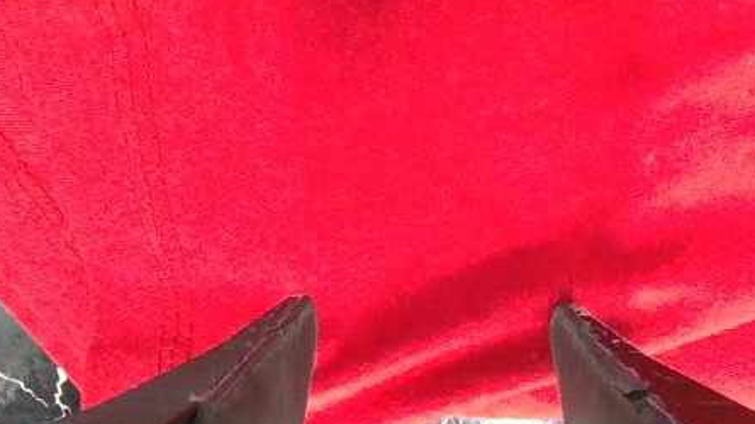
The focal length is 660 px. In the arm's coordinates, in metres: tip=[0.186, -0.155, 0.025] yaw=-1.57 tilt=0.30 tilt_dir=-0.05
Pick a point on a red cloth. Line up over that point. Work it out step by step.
Red cloth: at (452, 75)
Where the gripper would land: (433, 293)
Offset right in the picture ≈ 0.003 m
Offset up in the picture ≈ 0.054 m
Picture right, in the arm's axes = (cos(yaw), sin(yaw)) = (cos(-1.57), sin(-1.57)) = (0.001, -1.000)
Picture up, in the arm's axes = (-sin(yaw), cos(yaw)) = (1.000, 0.001)
Move = offset right * picture right + offset up * picture up = 0.003 * (0.001, -1.000) + 0.054 * (1.000, 0.001) = (0.054, -0.003) m
Goal = tip + move = (0.186, -0.155) + (0.054, -0.003) = (0.240, -0.158) m
Length of the move = sqrt(0.054^2 + (-0.003)^2) = 0.054 m
Lined up before moving (within 0.02 m)? 0.054 >= 0.02, so no
